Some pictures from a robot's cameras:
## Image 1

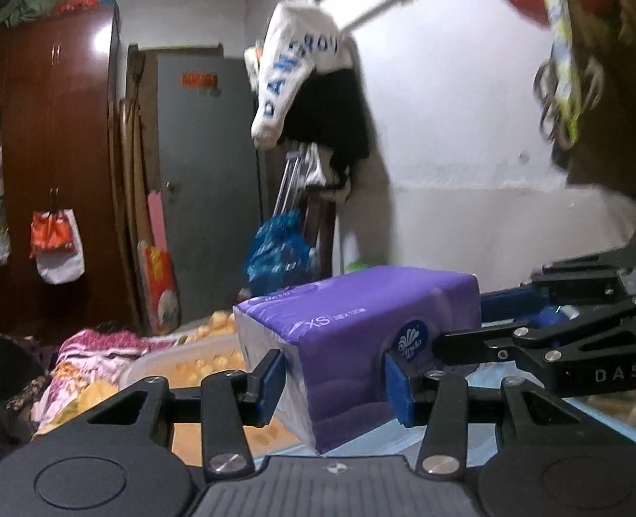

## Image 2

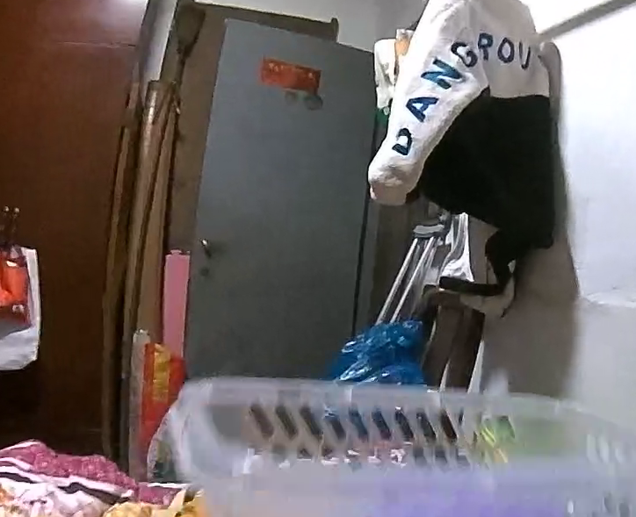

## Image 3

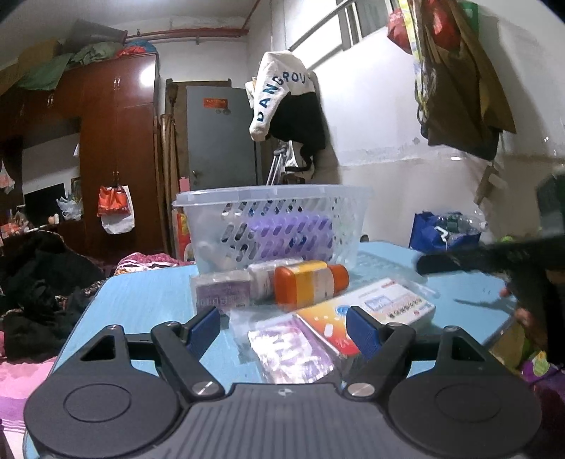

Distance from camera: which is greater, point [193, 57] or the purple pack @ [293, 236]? Point [193, 57].
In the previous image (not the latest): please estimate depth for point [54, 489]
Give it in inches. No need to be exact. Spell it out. Forty-three inches.
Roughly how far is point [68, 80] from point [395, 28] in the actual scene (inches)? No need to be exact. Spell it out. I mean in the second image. Fifty-five inches.
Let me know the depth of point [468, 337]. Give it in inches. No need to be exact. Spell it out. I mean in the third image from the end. Six inches.
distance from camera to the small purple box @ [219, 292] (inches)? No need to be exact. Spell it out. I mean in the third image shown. Ten inches.
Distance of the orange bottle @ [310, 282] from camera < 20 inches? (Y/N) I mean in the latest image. Y.
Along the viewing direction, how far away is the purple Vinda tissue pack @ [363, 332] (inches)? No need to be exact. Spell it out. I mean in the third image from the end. Six inches.
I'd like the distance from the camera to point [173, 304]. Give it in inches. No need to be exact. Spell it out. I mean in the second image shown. One hundred six inches.
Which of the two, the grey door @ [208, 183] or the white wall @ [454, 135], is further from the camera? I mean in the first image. The grey door.
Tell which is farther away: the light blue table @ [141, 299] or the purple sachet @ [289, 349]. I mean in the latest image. The light blue table.
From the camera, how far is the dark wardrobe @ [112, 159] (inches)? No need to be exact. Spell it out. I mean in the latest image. Seventy-six inches.
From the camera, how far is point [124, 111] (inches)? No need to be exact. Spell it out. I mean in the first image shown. Eighty-five inches.
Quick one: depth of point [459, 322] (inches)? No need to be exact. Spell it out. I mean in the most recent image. Nine inches.
